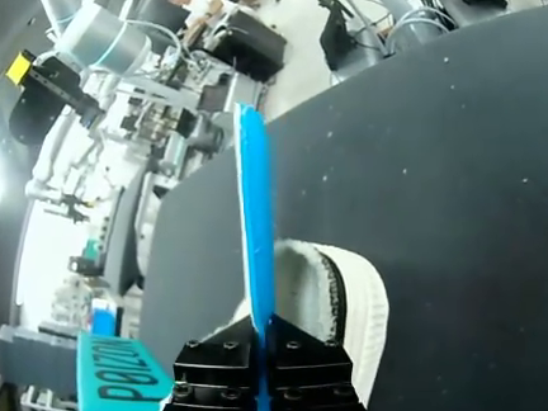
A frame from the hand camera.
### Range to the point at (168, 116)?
348.4 centimetres

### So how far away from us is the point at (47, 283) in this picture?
336.7 centimetres

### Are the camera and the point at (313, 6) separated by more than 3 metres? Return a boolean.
false

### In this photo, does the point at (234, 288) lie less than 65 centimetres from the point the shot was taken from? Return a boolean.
true

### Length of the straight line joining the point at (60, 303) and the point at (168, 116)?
406.8 centimetres

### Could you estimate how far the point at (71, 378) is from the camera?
100.9 centimetres

